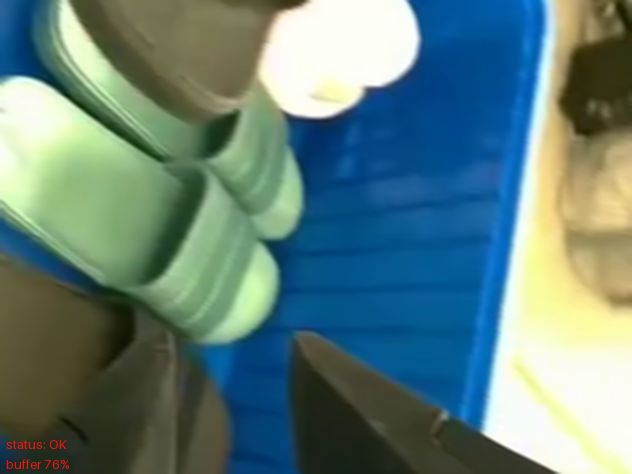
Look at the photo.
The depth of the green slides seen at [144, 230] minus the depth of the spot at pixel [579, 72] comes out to -3.072 m.
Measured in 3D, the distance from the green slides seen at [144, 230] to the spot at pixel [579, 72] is 3.434 m.
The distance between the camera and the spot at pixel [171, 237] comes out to 0.404 m.
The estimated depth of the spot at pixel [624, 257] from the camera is 3.412 m.
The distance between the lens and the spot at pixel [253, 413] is 0.444 m.
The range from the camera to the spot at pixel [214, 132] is 0.432 m.
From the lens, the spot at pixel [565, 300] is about 3.174 m away.
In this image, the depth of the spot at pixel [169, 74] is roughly 0.193 m.
